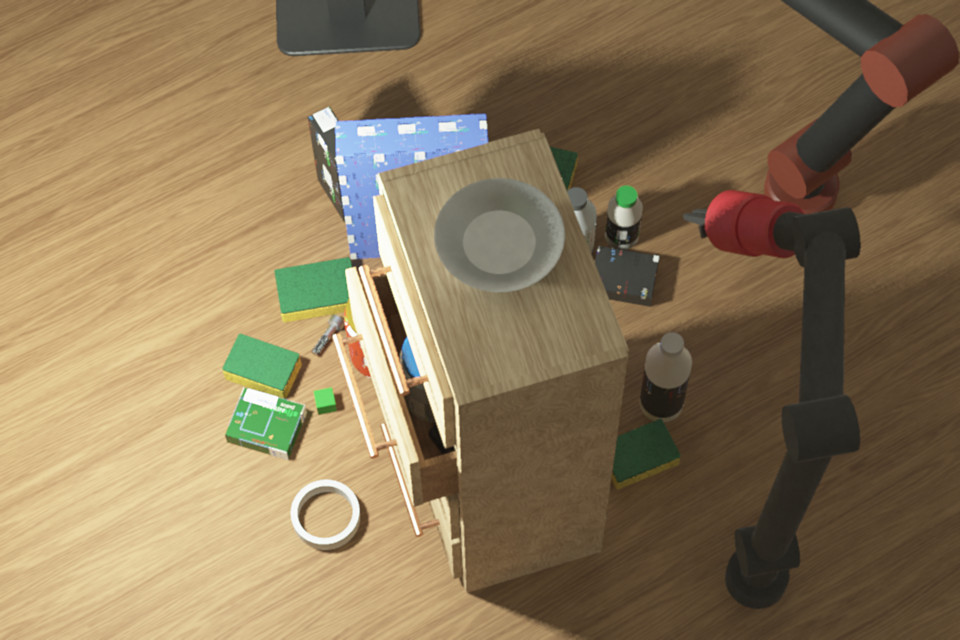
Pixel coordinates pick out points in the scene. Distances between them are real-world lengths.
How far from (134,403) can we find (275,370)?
0.205 m

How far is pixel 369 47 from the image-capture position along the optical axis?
2.955 meters

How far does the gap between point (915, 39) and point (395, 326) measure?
0.727m

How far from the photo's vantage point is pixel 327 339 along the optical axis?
2728mm

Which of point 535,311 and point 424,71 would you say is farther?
point 424,71

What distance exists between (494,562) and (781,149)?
0.722m

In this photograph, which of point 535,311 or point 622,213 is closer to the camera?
point 535,311

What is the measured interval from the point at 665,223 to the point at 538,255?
753 mm

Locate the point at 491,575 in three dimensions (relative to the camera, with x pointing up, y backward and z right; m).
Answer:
(-0.335, -2.542, 0.015)

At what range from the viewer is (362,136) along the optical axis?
256.1 centimetres

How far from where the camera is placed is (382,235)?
2.191m

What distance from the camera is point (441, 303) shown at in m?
2.086

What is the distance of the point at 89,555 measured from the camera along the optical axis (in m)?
2.601

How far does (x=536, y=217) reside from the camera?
2122mm

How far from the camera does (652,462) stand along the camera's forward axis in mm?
2621

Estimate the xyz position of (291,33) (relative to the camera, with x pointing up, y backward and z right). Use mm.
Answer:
(439, -2968, -289)

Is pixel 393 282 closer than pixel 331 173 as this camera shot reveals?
Yes

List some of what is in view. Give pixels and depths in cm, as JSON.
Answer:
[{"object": "sponge", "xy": [261, 366], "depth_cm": 268.5}]
